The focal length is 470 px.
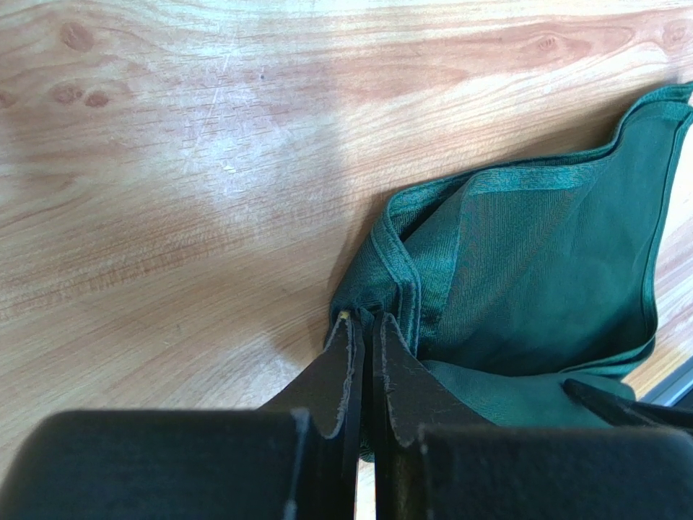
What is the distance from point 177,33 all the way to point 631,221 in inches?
8.86

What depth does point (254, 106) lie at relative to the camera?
114 millimetres

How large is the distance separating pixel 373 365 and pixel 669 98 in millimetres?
205

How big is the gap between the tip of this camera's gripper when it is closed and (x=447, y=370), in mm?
56

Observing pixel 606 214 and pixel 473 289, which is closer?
pixel 473 289

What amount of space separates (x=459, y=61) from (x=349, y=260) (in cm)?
6.9

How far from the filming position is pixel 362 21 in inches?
4.73

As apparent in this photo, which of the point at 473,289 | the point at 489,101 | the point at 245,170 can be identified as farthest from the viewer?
the point at 473,289

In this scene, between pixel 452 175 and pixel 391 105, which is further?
pixel 452 175

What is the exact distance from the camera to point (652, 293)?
0.258m

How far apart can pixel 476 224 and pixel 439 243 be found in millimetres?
21

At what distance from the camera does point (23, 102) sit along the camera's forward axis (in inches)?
3.59

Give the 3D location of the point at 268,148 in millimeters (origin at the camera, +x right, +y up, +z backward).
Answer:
(-20, 28, -120)

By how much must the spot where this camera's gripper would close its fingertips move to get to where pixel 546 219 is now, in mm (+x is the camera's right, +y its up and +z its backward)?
(76, 37, -42)

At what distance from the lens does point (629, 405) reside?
0.639 feet

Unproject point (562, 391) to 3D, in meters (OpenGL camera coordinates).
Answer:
(0.097, -0.059, -0.203)

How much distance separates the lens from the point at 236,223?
0.123 metres

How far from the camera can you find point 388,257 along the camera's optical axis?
14.7cm

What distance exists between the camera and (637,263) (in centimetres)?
24.6

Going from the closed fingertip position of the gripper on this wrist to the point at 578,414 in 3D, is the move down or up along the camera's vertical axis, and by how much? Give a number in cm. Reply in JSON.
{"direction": "down", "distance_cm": 4.5}

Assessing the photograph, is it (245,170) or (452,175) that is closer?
(245,170)

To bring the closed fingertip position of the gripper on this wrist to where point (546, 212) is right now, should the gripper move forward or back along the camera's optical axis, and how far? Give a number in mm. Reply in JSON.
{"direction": "forward", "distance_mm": 40}

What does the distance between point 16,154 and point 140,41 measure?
3.3cm

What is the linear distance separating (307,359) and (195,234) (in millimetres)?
57

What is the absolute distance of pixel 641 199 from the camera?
0.229 m

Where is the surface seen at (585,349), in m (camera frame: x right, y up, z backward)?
(0.129, -0.048, -0.245)

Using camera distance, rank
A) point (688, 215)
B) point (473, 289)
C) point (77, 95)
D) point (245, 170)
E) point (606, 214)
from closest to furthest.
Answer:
point (77, 95), point (245, 170), point (473, 289), point (606, 214), point (688, 215)
